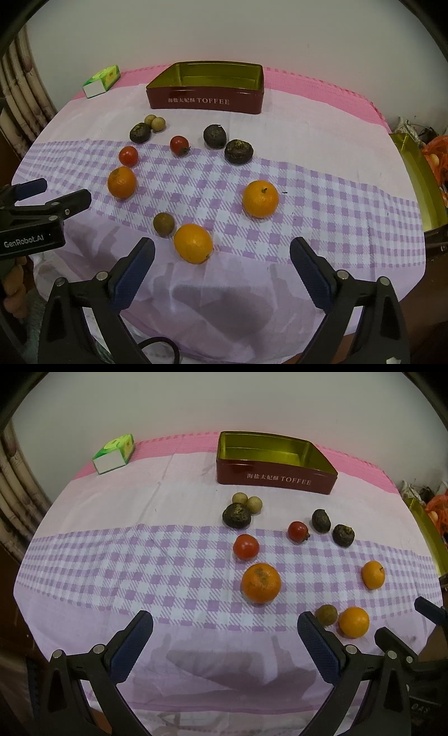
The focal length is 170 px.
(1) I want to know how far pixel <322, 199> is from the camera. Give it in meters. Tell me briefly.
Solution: 0.209 m from the camera.
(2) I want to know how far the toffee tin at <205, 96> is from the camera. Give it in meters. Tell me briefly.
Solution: 0.283 m from the camera.
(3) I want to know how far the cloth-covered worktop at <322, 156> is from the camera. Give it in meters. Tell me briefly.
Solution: 0.247 m from the camera.
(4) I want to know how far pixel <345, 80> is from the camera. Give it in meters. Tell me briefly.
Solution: 0.377 m from the camera.
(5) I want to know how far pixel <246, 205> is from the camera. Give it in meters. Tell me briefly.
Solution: 0.185 m from the camera.
